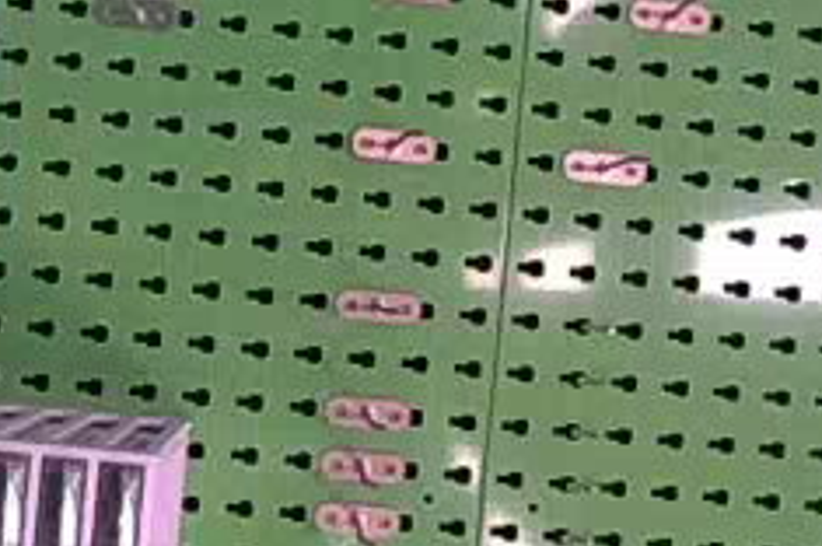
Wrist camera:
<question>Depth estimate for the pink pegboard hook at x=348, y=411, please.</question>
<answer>0.698 meters</answer>
